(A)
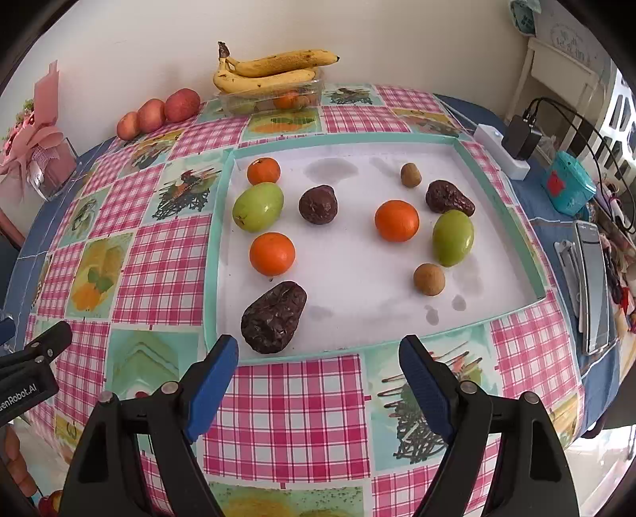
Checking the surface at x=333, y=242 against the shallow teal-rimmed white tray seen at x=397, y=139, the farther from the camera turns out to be the shallow teal-rimmed white tray seen at x=397, y=139.
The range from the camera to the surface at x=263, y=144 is 0.251 m.
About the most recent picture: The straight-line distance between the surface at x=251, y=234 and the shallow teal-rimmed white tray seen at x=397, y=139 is 0.211 m.
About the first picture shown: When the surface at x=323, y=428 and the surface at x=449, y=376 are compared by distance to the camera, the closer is the surface at x=449, y=376.
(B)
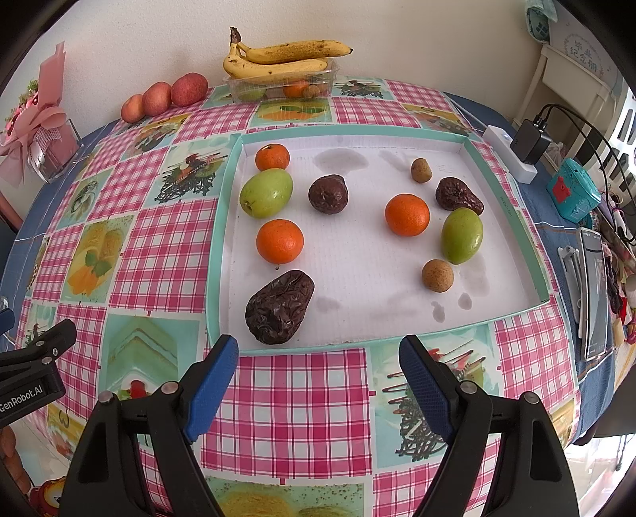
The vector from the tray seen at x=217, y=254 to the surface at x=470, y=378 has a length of 0.226 m.
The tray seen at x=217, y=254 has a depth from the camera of 0.179 m.
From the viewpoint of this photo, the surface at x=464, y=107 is 0.365 m away.
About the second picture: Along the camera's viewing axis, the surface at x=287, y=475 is 0.126 m out.
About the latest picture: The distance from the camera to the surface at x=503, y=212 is 0.210 m.
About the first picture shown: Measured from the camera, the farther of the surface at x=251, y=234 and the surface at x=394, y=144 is the surface at x=394, y=144.
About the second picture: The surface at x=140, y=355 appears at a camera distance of 0.162 m.
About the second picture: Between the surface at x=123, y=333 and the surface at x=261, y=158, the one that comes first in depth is the surface at x=123, y=333.
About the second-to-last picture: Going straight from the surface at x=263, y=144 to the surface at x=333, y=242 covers 0.149 m.
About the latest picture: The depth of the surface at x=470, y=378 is 0.156 m.
